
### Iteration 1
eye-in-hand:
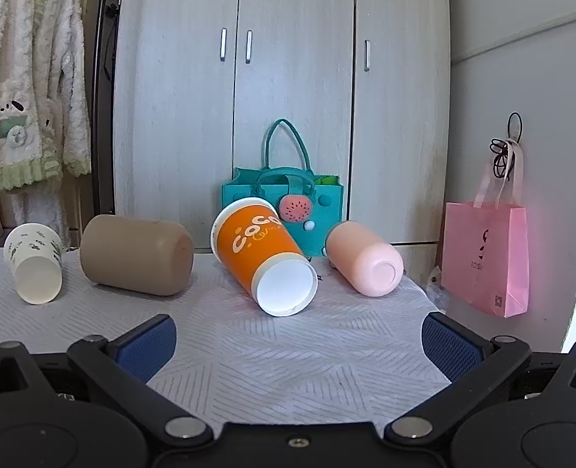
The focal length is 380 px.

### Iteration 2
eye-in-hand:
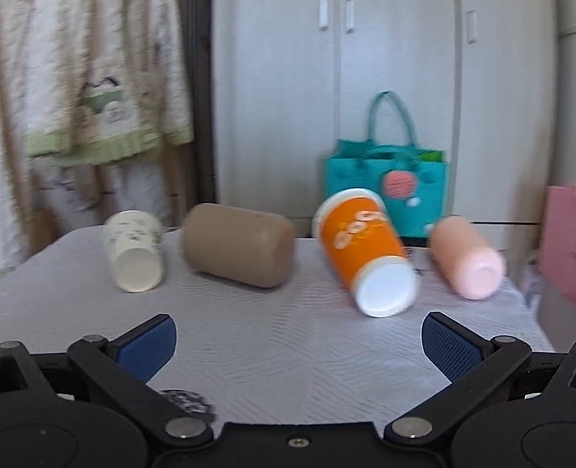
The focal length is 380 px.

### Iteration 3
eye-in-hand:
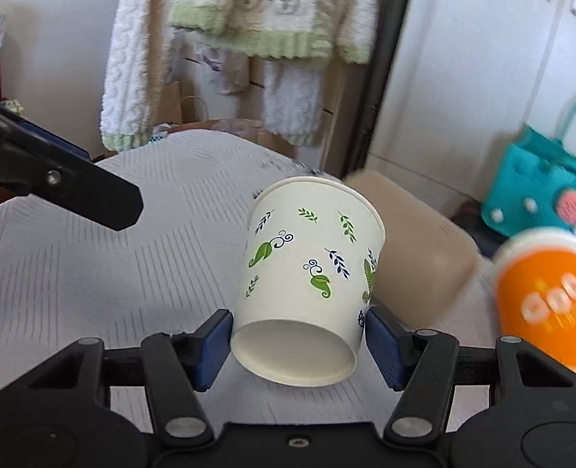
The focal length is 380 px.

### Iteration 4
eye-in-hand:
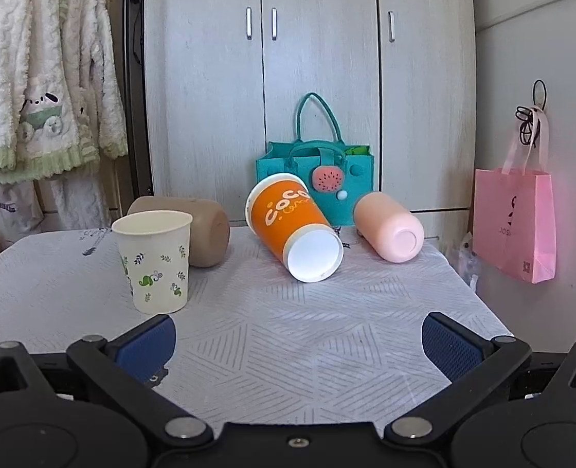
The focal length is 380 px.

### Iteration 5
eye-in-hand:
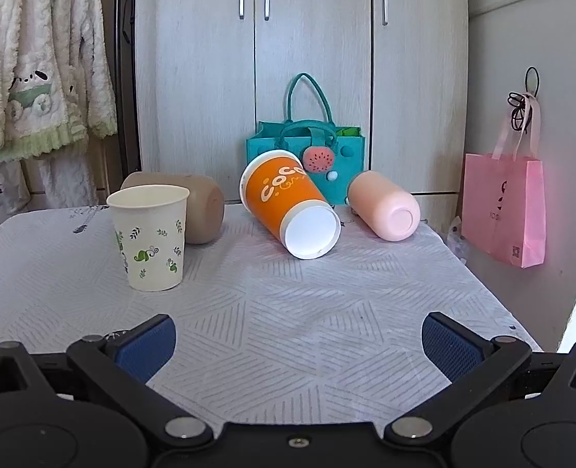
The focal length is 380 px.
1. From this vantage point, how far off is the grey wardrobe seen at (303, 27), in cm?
98 cm.
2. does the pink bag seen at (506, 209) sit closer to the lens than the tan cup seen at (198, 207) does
Nope.
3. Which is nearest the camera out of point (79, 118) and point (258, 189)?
Point (258, 189).
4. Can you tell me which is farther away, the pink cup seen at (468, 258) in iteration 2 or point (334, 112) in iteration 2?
Point (334, 112) in iteration 2.
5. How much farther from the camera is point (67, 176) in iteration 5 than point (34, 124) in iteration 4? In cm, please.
32 cm.
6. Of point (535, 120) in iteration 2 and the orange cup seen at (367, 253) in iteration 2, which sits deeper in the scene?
Point (535, 120) in iteration 2.
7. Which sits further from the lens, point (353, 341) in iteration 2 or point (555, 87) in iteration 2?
Point (555, 87) in iteration 2.
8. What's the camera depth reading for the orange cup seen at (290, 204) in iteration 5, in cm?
37 cm.
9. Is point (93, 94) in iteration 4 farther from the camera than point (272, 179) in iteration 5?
Yep.
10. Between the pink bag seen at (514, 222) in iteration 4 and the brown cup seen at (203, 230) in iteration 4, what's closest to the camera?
The brown cup.
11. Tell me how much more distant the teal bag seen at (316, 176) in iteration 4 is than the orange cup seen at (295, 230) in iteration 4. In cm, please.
55 cm.
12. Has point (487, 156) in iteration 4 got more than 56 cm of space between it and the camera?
Yep.
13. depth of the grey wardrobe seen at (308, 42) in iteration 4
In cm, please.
101 cm.
